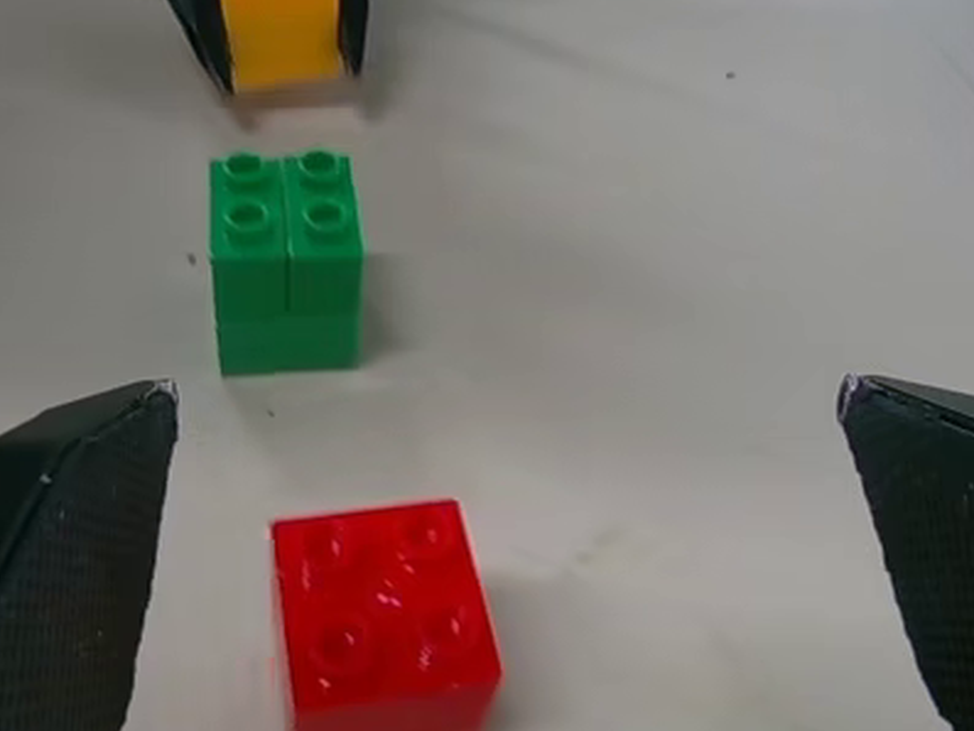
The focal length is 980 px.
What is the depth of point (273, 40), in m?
0.264
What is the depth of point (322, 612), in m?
0.148
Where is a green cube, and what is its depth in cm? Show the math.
Location: (249, 256)
Edges: (250, 155), (250, 320)
Size in the image = 320 - 155 = 165 px
Physical size: about 3.5 cm
Depth = focal length * physical size / size in the image = 980 * 3.5 / 165 = 20.8 cm
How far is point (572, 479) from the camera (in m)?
0.211
